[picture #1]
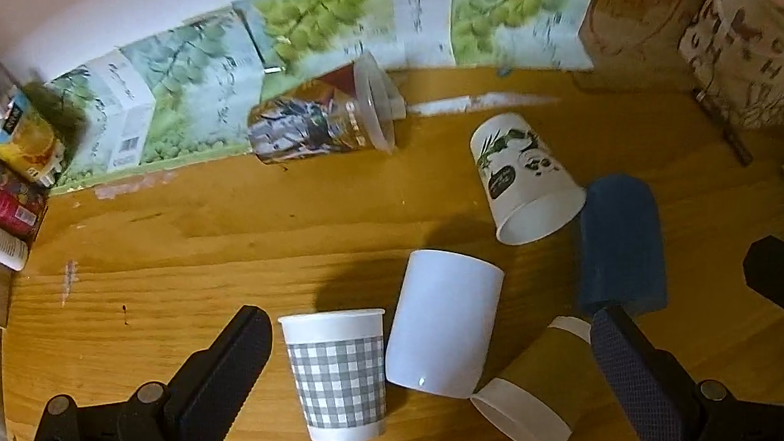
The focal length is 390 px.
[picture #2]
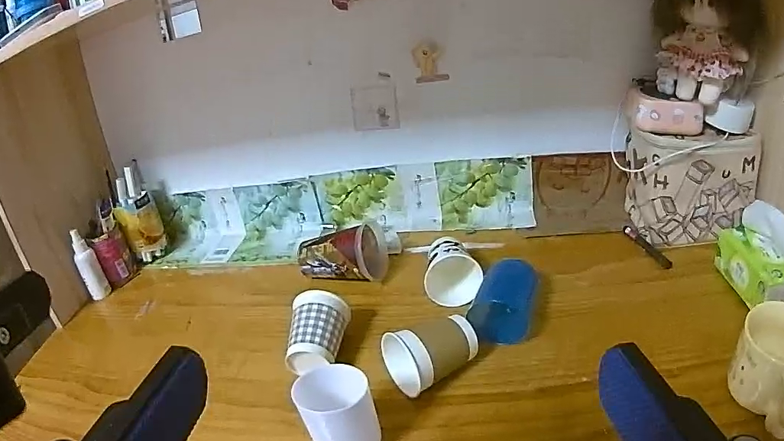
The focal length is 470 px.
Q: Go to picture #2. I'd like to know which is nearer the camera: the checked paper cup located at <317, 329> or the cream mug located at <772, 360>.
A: The cream mug.
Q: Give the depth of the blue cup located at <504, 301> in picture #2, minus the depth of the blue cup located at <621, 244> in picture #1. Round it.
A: 25 cm.
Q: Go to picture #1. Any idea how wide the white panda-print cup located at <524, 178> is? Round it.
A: ~6 cm.
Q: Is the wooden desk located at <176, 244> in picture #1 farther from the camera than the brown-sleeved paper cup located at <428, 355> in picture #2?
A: No.
